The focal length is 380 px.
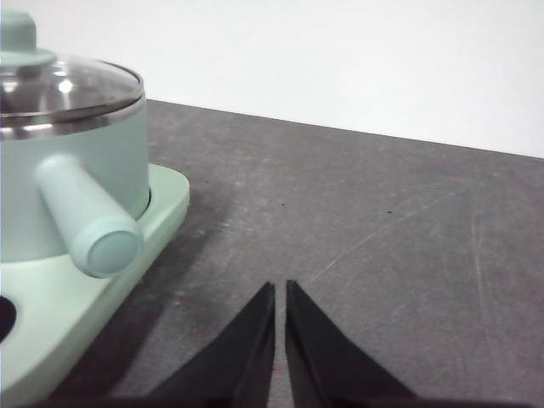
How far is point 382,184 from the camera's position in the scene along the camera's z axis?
1.711ft

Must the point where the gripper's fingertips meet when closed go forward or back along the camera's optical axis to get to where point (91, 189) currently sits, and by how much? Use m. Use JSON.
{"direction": "forward", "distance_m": 0.070}

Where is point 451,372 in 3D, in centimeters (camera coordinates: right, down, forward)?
(12.1, 11.9, 26.8)

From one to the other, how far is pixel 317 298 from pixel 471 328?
12.3 cm

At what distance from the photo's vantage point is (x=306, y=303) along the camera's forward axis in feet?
0.342

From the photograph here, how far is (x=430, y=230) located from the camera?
431 millimetres

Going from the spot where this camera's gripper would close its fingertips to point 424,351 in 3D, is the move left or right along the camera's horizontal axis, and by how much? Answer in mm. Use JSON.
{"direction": "right", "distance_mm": 106}

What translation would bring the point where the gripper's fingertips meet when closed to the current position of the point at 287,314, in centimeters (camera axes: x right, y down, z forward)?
(0.1, 0.1, -1.9)

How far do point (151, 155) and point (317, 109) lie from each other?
328mm

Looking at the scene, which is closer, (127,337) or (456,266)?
(127,337)

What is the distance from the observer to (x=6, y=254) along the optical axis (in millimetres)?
233

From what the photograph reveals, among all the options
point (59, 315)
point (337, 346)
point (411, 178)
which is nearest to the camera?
point (337, 346)

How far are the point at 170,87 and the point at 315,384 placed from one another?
2.470 ft

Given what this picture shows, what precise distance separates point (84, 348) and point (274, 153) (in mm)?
409

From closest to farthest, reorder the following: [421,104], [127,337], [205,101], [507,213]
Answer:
[127,337] < [507,213] < [421,104] < [205,101]

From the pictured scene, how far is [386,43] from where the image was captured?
64.4 cm

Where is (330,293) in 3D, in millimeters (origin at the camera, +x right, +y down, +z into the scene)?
(44, 77, 326)

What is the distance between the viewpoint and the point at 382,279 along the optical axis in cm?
34.8

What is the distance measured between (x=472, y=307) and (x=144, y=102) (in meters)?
0.311

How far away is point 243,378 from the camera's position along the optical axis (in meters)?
0.072

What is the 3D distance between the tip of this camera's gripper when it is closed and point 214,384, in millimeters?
55

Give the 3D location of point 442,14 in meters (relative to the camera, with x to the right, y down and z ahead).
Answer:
(0.259, -0.299, 0.610)

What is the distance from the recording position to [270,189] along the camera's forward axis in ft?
1.575

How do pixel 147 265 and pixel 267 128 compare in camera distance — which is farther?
pixel 267 128

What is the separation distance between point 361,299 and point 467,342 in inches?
3.27

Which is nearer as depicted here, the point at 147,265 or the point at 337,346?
the point at 337,346

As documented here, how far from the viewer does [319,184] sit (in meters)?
0.505
